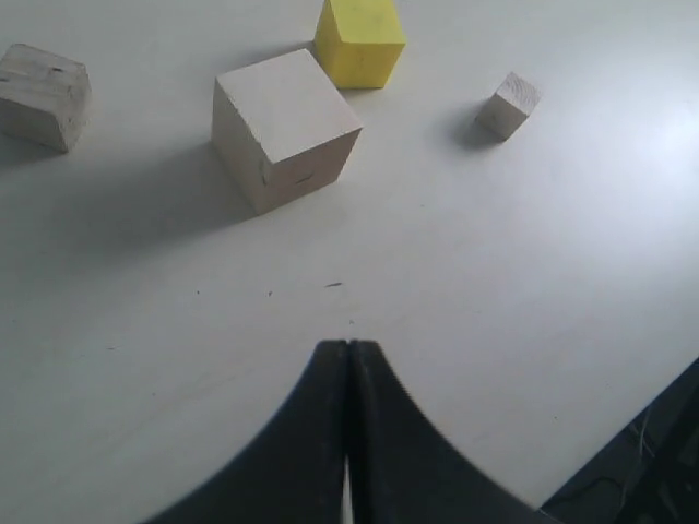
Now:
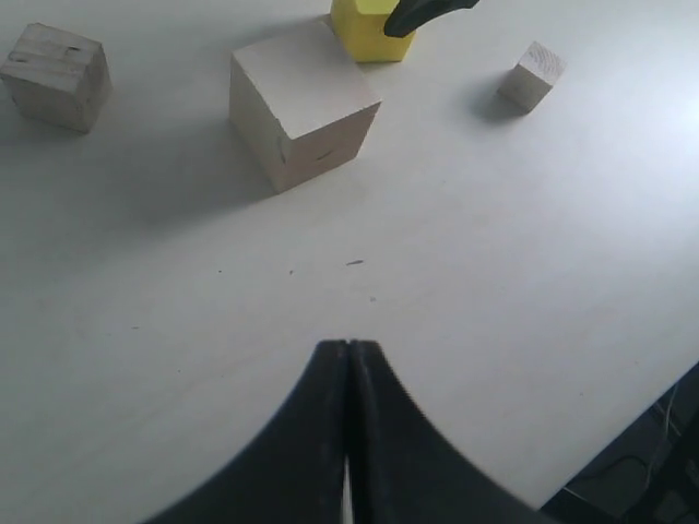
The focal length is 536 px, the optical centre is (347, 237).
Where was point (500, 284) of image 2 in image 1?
[478, 307]
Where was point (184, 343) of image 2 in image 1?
[160, 365]
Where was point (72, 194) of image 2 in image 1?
[51, 214]
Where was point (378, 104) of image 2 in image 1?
[359, 129]
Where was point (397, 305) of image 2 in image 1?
[375, 327]
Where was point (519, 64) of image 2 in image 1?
[496, 94]
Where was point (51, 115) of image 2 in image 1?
[32, 134]
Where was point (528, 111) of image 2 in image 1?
[504, 139]
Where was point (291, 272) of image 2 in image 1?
[270, 294]
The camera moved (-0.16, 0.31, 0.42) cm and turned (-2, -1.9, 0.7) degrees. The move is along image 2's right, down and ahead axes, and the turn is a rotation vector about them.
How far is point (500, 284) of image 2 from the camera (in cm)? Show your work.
In image 1: (478, 307)
Lens distortion: small
Corrected for the turn = (478, 307) rotated by (2, 1.9, -0.7) degrees = (497, 287)
Shift in x = 497 - 500 = -3 px, too small to triangulate
Depth by eye: about 44.3 cm
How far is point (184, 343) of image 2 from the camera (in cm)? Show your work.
In image 1: (160, 365)
Lens distortion: small
Corrected for the turn = (160, 365) rotated by (2, 1.9, -0.7) degrees = (182, 346)
Shift in y = 346 - 343 = 3 px, too small to triangulate
Depth by eye: about 37.0 cm
